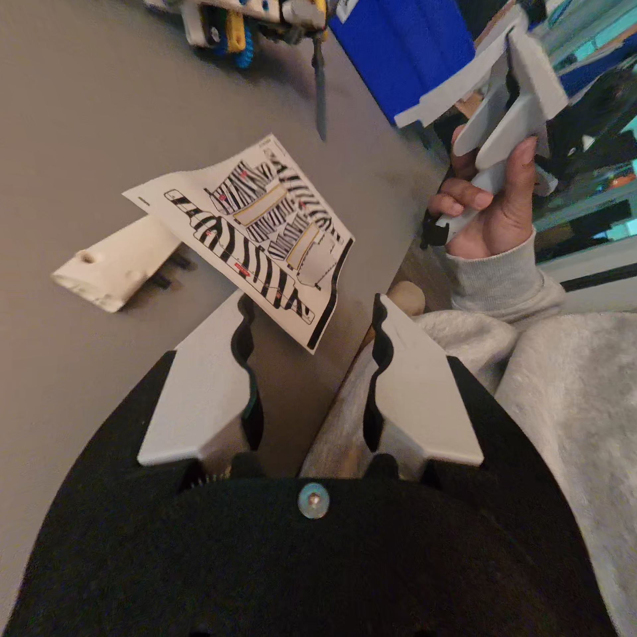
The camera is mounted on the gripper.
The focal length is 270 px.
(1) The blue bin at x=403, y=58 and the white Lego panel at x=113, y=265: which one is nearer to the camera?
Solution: white Lego panel
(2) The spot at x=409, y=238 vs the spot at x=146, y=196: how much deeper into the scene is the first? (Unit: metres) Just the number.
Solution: 0.192
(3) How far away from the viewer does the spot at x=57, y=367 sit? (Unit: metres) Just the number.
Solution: 0.101
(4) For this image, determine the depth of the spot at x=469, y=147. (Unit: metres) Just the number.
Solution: 0.230
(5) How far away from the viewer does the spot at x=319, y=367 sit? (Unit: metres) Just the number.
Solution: 0.183
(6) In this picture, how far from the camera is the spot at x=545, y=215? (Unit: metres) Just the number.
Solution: 3.333
